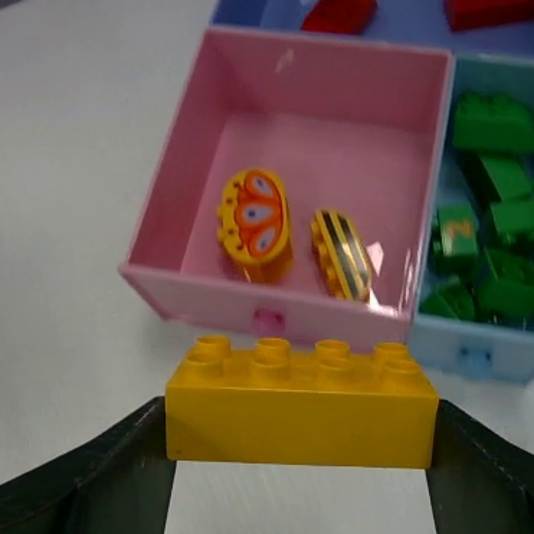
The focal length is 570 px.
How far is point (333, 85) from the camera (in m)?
0.358
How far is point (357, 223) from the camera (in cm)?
36.2
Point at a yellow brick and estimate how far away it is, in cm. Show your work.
Position in the image: (267, 405)
Edges: (165, 397), (436, 407)
Apparent size = √((436 - 165)² + (407 - 397)²) = 271 px
Physical size ≈ 6.2 cm
Depth = focal length · physical size / apparent size = 570 · 6.2 / 271 = 13.0 cm
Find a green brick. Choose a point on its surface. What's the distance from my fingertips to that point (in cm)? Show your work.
Where the fingertips would meet: at (299, 411), depth ≈ 14.9 cm
Green brick: at (487, 124), depth ≈ 32.4 cm
Forward = object depth - fingertip depth = 32.4 - 14.9 = 17.5 cm
Right of the fingertips ≈ 10.8 cm
Down from the fingertips ≈ -14.0 cm
Total distance = √(forward² + right² + down²) = √(17.5² + 10.8² + (-14.0)²) = 24.9 cm
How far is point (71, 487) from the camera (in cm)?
8.7
